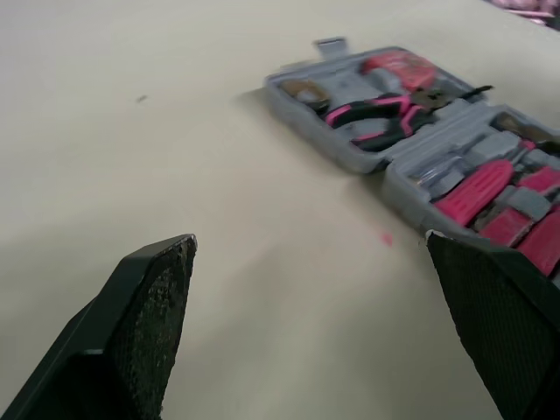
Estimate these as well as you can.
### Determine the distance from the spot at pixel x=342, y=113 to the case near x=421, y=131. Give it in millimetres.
Approx. 63 millimetres.

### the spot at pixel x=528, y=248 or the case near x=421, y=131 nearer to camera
The spot at pixel x=528, y=248.

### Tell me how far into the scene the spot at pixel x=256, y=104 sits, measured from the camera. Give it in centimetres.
Approx. 26.3 centimetres.

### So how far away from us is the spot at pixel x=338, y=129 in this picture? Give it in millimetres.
Approx. 250 millimetres.

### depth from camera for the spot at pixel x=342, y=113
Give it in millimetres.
Approx. 253 millimetres.

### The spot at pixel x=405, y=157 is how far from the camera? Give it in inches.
Approx. 9.1 inches.

